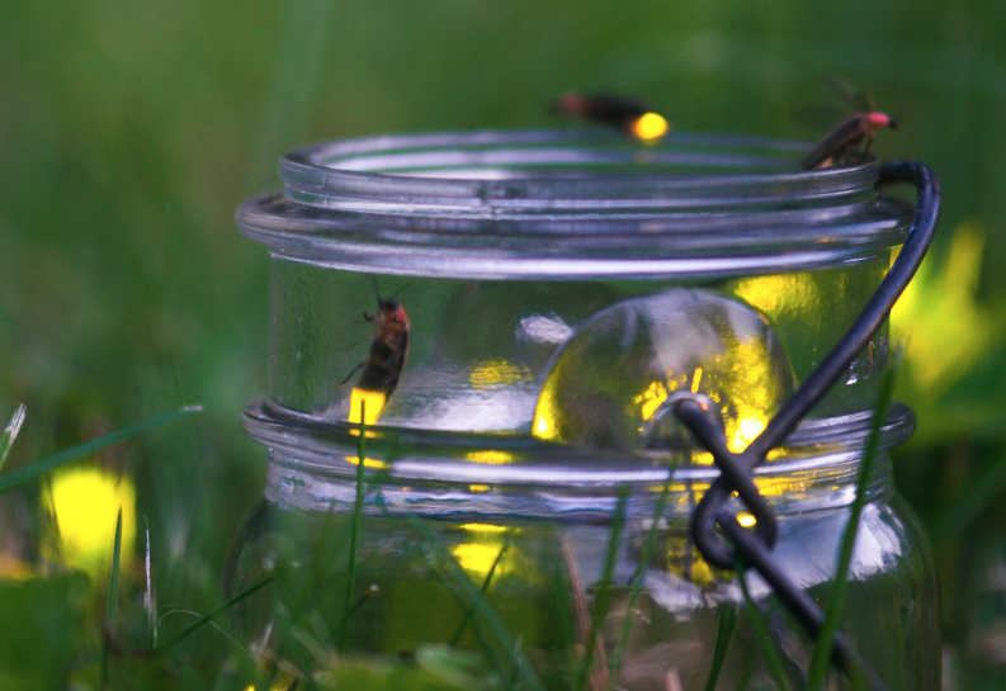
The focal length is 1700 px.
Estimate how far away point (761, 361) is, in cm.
20.6
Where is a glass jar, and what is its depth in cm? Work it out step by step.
Pixel: (565, 401)
Opposite edges: (270, 381), (910, 426)
Apparent span = sqrt((910 - 270)^2 + (426 - 381)^2) = 642 px
Actual span ≈ 7.8 cm
Depth = focal length * actual span / apparent span = 1700 * 7.8 / 642 = 20.7 cm
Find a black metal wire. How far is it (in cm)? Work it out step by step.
Pixel: (788, 425)
Opposite edges: (731, 569), (914, 162)
Apparent span = sqrt((914 - 731)^2 + (569 - 162)^2) = 446 px
Actual span ≈ 5.2 cm
Depth = focal length * actual span / apparent span = 1700 * 5.2 / 446 = 19.8 cm
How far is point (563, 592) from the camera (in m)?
0.20
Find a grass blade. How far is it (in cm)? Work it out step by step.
Pixel: (850, 543)
Opposite edges: (815, 690), (893, 363)
Apparent span = sqrt((893 - 815)^2 + (690 - 363)^2) = 336 px
Actual span ≈ 3.6 cm
Depth = focal length * actual span / apparent span = 1700 * 3.6 / 336 = 18.2 cm
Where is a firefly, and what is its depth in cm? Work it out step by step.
Pixel: (382, 355)
Opposite edges: (358, 421), (396, 301)
Apparent span = sqrt((396 - 358)^2 + (421 - 301)^2) = 126 px
Actual span ≈ 1.5 cm
Depth = focal length * actual span / apparent span = 1700 * 1.5 / 126 = 20.2 cm
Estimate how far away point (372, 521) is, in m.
0.21
